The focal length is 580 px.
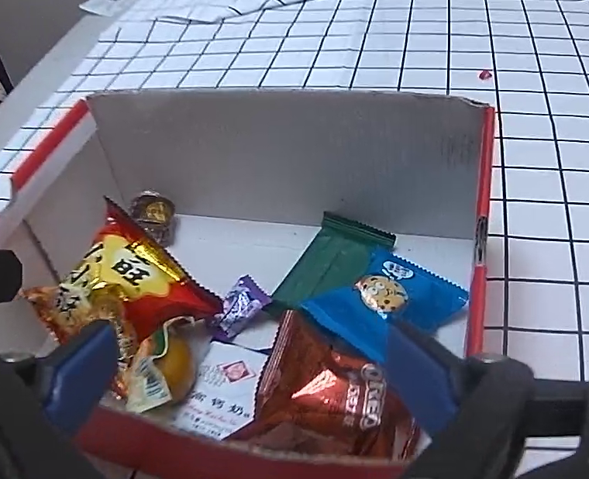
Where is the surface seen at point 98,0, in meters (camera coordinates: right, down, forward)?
(-0.318, -0.388, 0.846)

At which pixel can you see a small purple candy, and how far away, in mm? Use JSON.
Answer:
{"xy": [237, 304], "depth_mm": 353}

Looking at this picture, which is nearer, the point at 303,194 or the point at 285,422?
the point at 285,422

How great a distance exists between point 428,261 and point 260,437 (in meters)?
0.17

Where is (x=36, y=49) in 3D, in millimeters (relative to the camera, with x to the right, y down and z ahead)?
(-624, -454, 1245)

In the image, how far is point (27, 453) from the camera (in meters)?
0.06

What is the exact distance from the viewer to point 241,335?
35.4 cm

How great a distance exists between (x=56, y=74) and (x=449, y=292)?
581 millimetres

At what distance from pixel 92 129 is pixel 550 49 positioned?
0.47 metres

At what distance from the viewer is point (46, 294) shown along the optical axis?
0.32 metres

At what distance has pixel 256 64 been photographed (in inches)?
23.92

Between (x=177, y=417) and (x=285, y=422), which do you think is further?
(x=177, y=417)

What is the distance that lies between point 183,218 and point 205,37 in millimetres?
333

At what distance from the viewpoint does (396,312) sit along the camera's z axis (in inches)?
11.89

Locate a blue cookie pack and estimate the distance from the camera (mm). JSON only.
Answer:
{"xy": [383, 298], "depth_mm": 307}

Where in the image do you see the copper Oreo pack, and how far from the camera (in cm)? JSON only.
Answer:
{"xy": [327, 396], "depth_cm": 25.9}

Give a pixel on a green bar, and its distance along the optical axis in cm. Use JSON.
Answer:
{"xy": [327, 261], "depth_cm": 37.3}

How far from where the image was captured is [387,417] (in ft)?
0.83

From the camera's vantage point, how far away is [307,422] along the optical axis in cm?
25.7

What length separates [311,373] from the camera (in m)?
0.27
